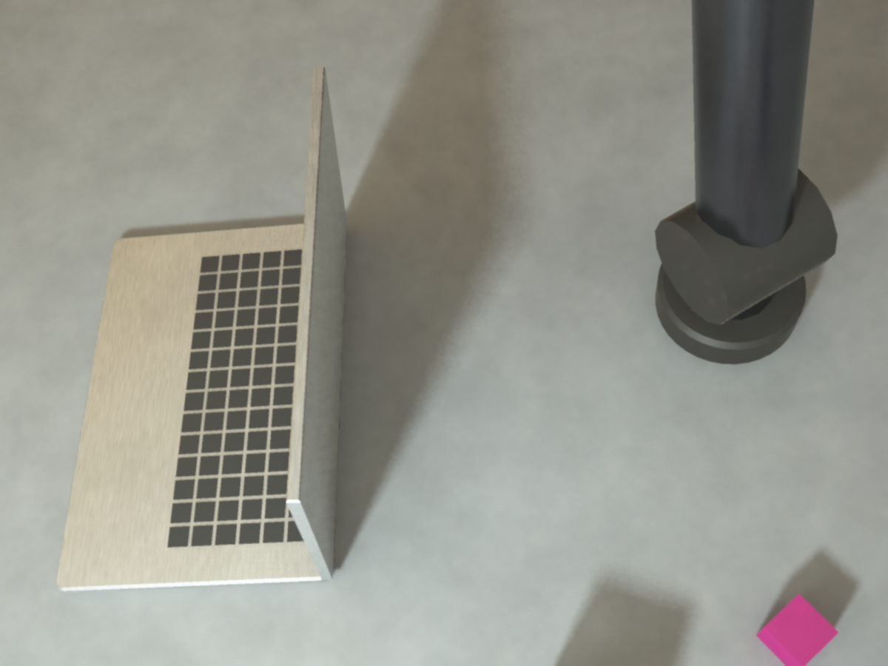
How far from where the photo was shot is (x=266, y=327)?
2.681ft

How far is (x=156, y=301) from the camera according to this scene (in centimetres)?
84.4

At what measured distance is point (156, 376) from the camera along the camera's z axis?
81.0 centimetres

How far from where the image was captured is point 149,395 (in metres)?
0.803

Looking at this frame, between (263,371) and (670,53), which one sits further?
(670,53)

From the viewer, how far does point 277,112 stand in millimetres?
941

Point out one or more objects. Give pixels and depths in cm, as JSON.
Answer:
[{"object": "block", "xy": [797, 633], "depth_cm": 63.6}]

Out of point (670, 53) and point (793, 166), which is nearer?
point (793, 166)

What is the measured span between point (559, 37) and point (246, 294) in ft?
1.310

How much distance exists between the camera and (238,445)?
771 mm

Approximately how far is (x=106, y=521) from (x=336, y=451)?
19.1cm

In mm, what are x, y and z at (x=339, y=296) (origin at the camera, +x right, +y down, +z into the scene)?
(-86, -30, 785)

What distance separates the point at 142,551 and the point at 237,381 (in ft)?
0.505

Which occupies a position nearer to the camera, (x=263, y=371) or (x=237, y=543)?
(x=237, y=543)

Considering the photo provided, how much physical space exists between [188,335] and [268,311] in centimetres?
7.3

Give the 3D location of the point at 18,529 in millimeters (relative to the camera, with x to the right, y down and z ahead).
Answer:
(-346, 160, 776)

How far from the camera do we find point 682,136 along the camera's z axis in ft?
2.850

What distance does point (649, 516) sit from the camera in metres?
0.717
